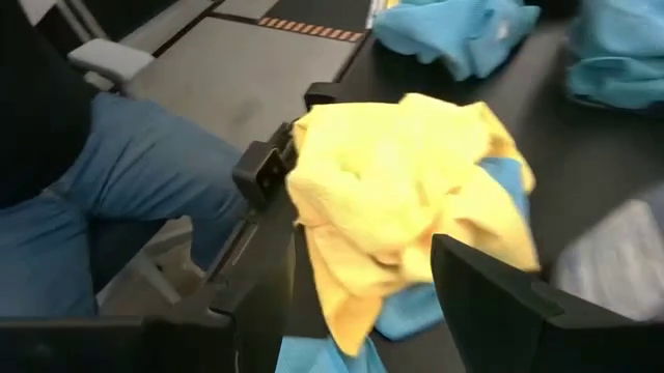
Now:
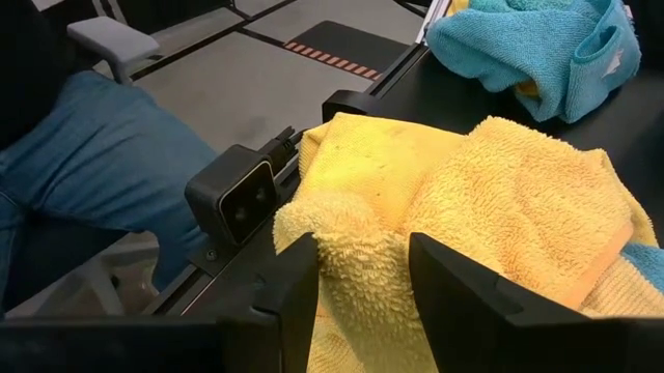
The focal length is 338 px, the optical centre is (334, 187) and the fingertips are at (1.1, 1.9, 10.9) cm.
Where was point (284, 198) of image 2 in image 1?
[289, 168]
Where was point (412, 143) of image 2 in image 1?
[368, 118]
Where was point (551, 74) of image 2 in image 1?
[457, 48]
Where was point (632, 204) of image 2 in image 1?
[498, 134]
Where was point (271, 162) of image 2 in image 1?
[278, 148]
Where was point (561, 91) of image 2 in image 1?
[468, 59]
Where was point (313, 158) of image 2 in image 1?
[303, 139]
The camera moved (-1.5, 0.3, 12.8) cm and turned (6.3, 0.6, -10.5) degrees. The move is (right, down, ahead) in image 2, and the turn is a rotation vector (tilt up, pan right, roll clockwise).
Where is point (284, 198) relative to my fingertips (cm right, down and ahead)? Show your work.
Match in image 1: (289, 168)
Lens distortion: small
With the camera's turn undone = (289, 168) rotated by (-6.3, -0.6, 10.5) degrees = (286, 197)
Shift in x = 286 - 284 = 2 px, too small to triangulate
Depth by eye ~ 23.2 cm
Right of the camera = (x - centre x) * depth / focal length = (284 - 334) * 23.2 / 338 = -3.4 cm
Down from the camera = (y - centre y) * depth / focal length = (198 - 187) * 23.2 / 338 = 0.8 cm
Offset = (right, down, depth) - fingertips = (-3.4, 0.8, 23.2) - (1.1, 1.9, 10.9) = (-4.5, -1.1, 12.3) cm
If I closed now, would that point be between the fingertips? no
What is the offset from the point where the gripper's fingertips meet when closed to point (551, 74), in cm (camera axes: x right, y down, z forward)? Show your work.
Match in image 1: (457, 48)
Lens distortion: small
With the camera's turn undone = (457, 48) rotated by (-6.3, -0.6, 10.5) degrees = (468, 113)
Shift in x = 468 - 551 = -83 px
Pixels from centre = 468 - 334 = 134 px
Depth = (focal length * move right - pixels from centre * move ahead) / shift = (338 * (-1.5) - 134 * 12.8) / (-83) = (-507 - 1715.2) / (-83) = -2222.2 / (-83) = 26.8 cm
Right of the camera ~ 17.4 cm
Down from the camera ~ -9.2 cm
Offset = (right, down, depth) - fingertips = (17.4, -9.2, 26.8) - (1.1, 1.9, 10.9) = (16.3, -11.1, 15.9) cm
If I closed now, would that point be between the fingertips? no
